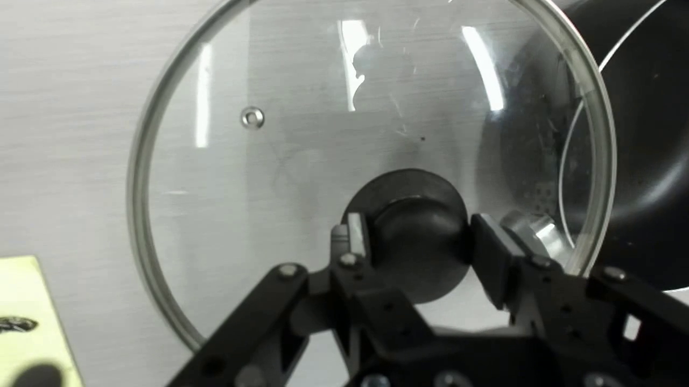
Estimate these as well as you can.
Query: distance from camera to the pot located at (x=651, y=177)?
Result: Looks like 377 mm.
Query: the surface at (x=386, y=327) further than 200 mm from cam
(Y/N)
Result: N
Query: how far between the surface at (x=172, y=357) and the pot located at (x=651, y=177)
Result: My estimate is 515 mm.
